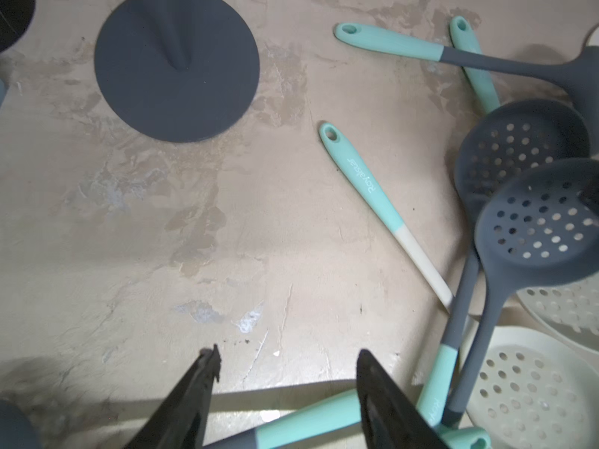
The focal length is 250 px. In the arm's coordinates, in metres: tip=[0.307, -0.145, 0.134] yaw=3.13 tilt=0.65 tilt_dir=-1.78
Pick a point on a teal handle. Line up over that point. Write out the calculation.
Teal handle: pixel (309, 420)
Spot straight below the gripper: (266, 308)
Gap right in the picture ~ 0.032 m
Gap up in the picture ~ -0.073 m
Picture right, in the arm's axes = (cos(yaw), sin(yaw)) = (cos(3.13), sin(3.13)) = (-1.000, 0.012)
Picture up, in the arm's axes = (-sin(yaw), cos(yaw)) = (-0.012, -1.000)
Move = gap right * picture right + gap up * picture up = 0.032 * (-1.000, 0.012) + (-0.073) * (-0.012, -1.000) = (-0.031, 0.073) m
New position = tip + move = (0.307, -0.145) + (-0.031, 0.073) = (0.276, -0.072) m
Distance to move = sqrt((-0.031)**2 + 0.073**2) = 0.079 m
Lined up already (within 0.02 m)? 0.079 >= 0.02, so no
